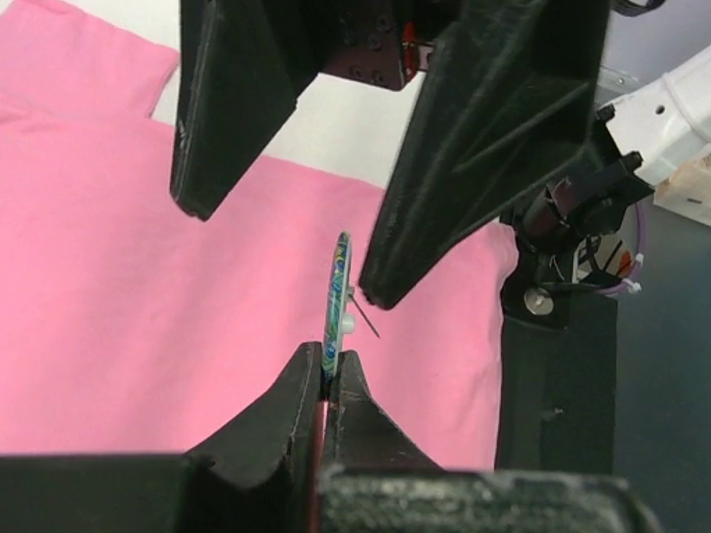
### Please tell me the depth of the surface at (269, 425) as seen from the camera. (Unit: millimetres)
89 millimetres

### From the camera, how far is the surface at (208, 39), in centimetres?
16.1 centimetres

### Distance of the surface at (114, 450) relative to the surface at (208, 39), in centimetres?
33.9 centimetres

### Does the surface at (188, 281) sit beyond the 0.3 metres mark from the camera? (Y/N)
Y

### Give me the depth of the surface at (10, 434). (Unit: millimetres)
385 millimetres

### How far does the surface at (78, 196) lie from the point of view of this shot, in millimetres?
484 millimetres

